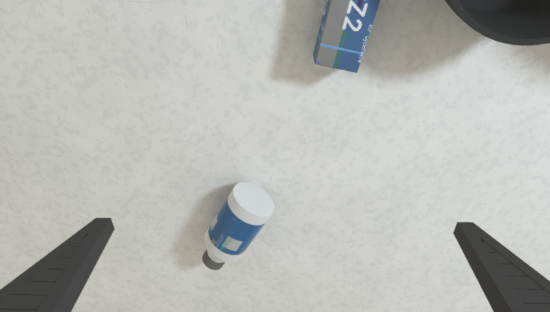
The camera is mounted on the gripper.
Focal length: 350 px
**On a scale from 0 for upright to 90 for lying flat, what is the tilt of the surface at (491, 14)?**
13°

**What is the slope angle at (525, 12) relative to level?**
78°

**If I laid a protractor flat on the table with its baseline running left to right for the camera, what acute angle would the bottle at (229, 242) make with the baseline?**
61°

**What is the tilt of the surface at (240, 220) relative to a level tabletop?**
13°

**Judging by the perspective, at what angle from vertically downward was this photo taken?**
30°

